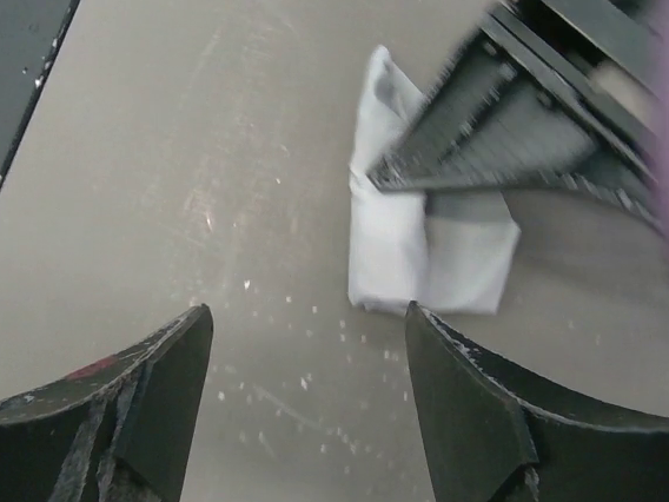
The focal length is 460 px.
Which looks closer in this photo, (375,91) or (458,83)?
(458,83)

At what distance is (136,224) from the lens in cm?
23.0

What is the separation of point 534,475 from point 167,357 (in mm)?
77

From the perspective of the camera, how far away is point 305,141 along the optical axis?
0.789 feet

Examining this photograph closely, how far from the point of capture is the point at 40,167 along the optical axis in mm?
228

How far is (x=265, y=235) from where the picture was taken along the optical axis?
0.234m

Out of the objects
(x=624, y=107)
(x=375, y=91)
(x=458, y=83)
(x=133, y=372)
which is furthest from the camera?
(x=375, y=91)

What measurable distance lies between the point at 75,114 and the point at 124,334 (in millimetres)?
115

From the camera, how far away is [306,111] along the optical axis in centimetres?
24.2

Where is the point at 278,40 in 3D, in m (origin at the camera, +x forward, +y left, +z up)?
(0.244, 0.030, 0.111)

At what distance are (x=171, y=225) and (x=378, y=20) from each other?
0.155m

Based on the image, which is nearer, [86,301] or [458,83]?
[458,83]

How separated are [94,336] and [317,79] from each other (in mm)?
173

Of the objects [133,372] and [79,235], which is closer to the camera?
[133,372]

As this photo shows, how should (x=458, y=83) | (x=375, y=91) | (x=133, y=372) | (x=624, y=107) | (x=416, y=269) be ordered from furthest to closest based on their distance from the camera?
(x=375, y=91), (x=416, y=269), (x=458, y=83), (x=624, y=107), (x=133, y=372)

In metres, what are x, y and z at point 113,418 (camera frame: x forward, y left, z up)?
(0.076, 0.037, -0.028)

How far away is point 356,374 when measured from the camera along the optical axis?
0.759 ft

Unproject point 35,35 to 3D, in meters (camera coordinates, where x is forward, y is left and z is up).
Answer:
(0.233, 0.154, 0.111)

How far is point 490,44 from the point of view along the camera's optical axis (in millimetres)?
175

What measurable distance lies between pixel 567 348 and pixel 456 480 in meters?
0.171

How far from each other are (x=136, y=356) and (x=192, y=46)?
195mm

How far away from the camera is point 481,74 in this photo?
18.3 centimetres

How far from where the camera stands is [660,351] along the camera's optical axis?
0.802 feet
